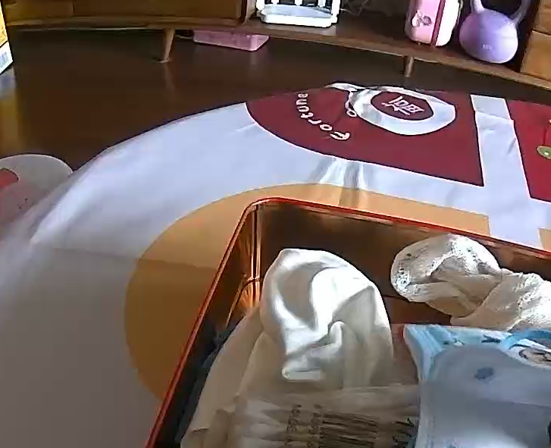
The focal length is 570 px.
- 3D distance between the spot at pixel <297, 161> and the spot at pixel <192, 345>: 245 millimeters
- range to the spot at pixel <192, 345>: 212 millimeters
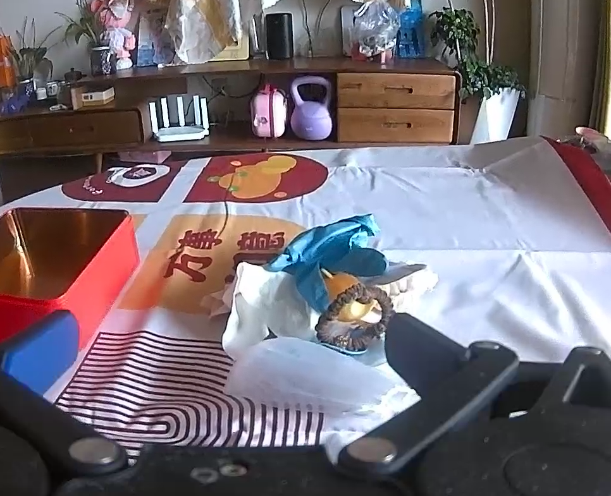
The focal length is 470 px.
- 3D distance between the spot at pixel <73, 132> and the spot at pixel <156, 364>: 1904 millimeters
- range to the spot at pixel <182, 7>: 1809 millimeters
